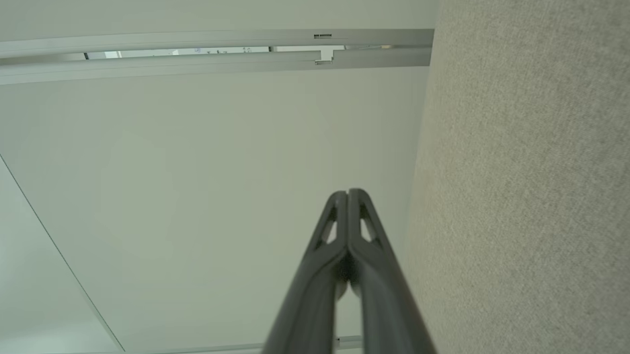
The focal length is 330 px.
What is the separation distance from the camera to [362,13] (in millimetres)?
651

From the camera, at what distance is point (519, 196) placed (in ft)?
0.673

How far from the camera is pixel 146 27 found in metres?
0.666

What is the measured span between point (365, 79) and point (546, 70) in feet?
1.840

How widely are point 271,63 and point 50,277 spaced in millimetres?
866

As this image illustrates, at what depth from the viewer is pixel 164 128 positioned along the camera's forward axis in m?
0.756

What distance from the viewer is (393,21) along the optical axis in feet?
2.154

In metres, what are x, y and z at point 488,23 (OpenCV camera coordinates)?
(0.128, -0.114, 0.235)

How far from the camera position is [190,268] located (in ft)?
3.191

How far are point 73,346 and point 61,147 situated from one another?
74.9 cm

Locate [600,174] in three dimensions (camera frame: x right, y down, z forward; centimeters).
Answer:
(13.2, -0.1, 14.3)

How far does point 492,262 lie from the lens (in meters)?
0.242

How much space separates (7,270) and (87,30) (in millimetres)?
721

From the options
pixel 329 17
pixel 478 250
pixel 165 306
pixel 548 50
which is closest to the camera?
pixel 548 50

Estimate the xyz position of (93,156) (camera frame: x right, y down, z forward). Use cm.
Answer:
(-50.4, -4.6, 78.6)

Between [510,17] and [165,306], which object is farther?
[165,306]

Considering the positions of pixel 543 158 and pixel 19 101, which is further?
pixel 19 101

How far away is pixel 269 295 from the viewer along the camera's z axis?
104.2 cm

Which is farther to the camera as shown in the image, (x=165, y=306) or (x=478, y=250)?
(x=165, y=306)

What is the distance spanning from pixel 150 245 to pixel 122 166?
0.791 ft

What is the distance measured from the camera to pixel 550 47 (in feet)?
0.560

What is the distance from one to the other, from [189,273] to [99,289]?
271 mm

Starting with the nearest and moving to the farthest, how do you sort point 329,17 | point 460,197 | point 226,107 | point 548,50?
point 548,50, point 460,197, point 329,17, point 226,107
